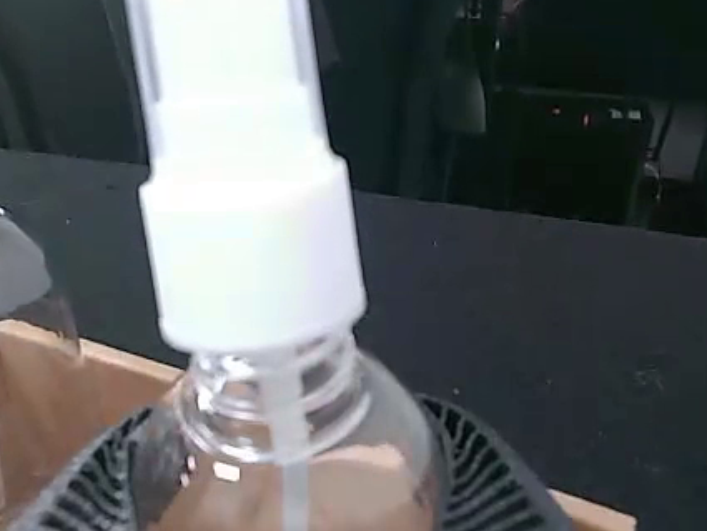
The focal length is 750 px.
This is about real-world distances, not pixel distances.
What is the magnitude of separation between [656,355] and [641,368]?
1.0 cm

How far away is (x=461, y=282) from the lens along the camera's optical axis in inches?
12.33

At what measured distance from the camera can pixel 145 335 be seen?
311mm

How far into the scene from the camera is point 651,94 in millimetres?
1543

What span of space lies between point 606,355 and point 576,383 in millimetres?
21

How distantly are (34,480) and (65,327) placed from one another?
35 mm

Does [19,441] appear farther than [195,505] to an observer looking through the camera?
Yes

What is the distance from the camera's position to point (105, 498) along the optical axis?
0.098 m

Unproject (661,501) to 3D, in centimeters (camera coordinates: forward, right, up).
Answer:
(21.4, 8.6, -6.6)

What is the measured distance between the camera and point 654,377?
0.259m

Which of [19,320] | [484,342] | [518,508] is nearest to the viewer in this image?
[518,508]

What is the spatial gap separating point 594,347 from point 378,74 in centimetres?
48.1

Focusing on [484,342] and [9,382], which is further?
[484,342]

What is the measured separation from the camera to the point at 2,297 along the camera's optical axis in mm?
142

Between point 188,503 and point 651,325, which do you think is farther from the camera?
point 651,325

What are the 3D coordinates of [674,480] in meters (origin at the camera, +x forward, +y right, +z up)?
(0.221, 0.092, -0.062)

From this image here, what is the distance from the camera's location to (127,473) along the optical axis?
0.340 feet

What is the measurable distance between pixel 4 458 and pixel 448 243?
0.223 metres

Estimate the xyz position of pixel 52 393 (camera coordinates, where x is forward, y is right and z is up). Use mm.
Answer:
(159, -65, -28)

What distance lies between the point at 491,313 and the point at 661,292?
0.223 feet

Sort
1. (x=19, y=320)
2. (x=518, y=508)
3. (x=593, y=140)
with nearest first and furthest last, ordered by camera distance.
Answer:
(x=518, y=508), (x=19, y=320), (x=593, y=140)

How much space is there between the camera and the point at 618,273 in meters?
0.313

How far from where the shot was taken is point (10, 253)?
14.5cm
